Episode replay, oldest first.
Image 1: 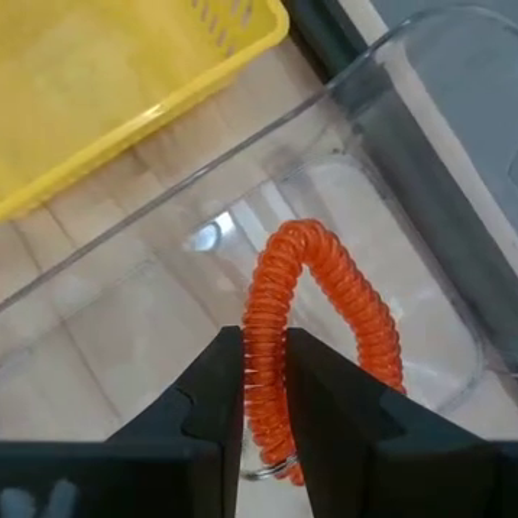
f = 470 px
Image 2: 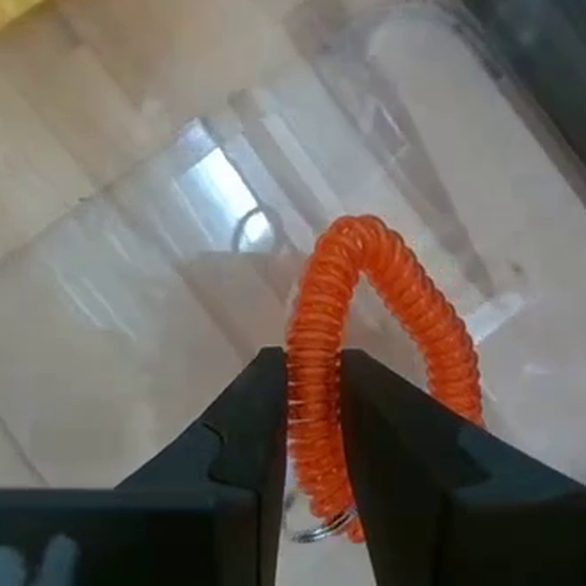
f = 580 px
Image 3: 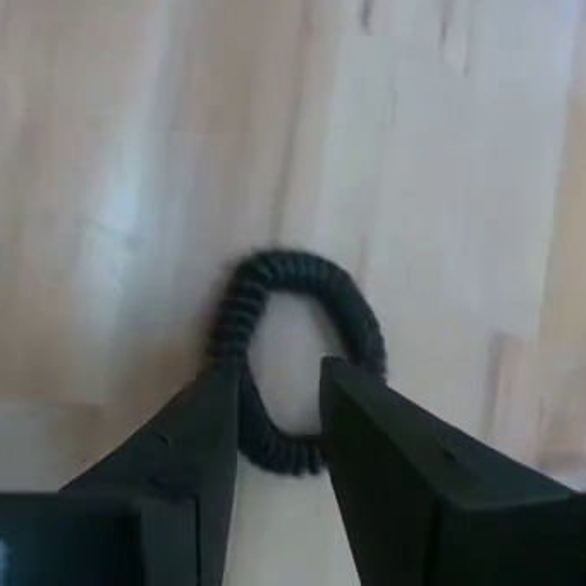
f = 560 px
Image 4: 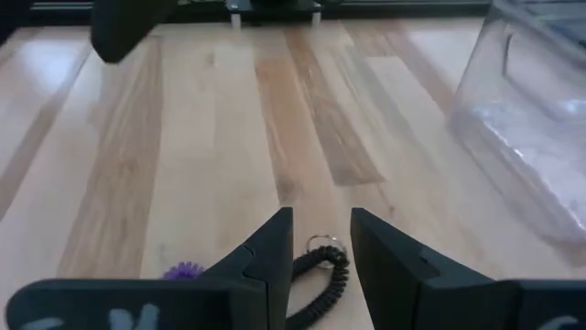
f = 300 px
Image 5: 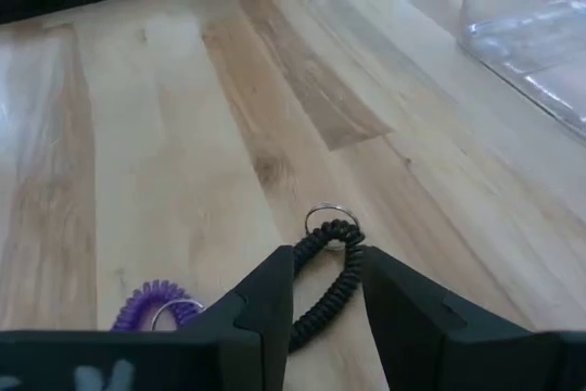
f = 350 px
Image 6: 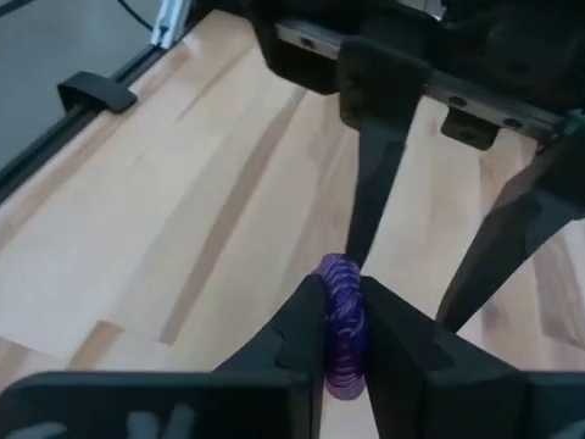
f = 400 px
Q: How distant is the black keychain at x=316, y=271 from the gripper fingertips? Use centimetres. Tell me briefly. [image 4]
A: Around 8.3 cm to the black keychain at x=316, y=271.
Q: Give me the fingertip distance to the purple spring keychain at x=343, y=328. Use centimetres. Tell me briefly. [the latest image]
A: 2.2 cm in a straight line.
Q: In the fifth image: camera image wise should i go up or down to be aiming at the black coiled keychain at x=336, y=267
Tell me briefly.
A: Go down to aim at the black coiled keychain at x=336, y=267.
